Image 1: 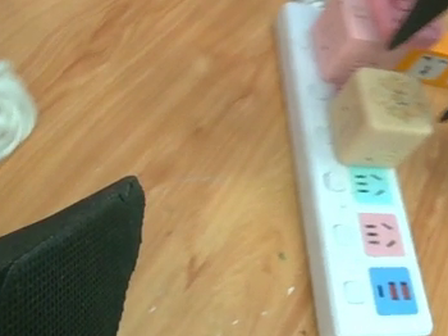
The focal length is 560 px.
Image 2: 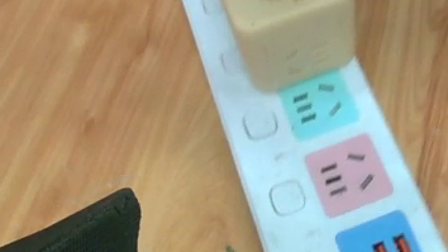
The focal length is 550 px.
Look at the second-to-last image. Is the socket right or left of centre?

Right

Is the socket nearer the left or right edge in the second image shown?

Right

